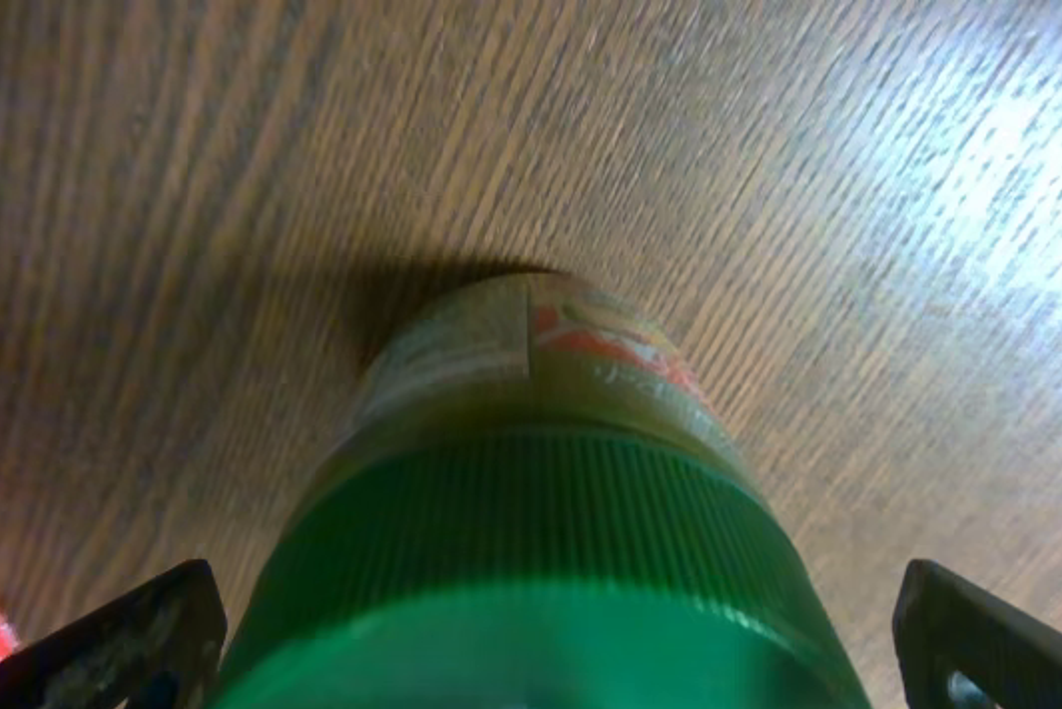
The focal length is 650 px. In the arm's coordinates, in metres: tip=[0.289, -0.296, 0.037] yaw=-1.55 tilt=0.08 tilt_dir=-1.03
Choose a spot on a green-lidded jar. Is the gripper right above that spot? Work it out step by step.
Green-lidded jar: pixel (530, 522)
Going straight down, the gripper lands at: (551, 439)
Error right in the image ~ -0.005 m
Error up in the image ~ 0.036 m, ignoring height (the point only appears below the landing spot because of the viewpoint)
Image right, in the arm's axes = (cos(yaw), sin(yaw)) = (cos(-1.55), sin(-1.55)) = (0.021, -1.000)
Image up, in the arm's axes = (-sin(yaw), cos(yaw)) = (1.000, 0.021)
Move = error right * image right + error up * image up = -0.005 * (0.021, -1.000) + 0.036 * (1.000, 0.021) = (0.036, 0.006) m
New position = tip + move = (0.289, -0.296) + (0.036, 0.006) = (0.325, -0.290) m
Distance to move = sqrt(0.036**2 + 0.006**2) = 0.036 m
Lined up (within 0.02 m)? 0.036 >= 0.02, so no
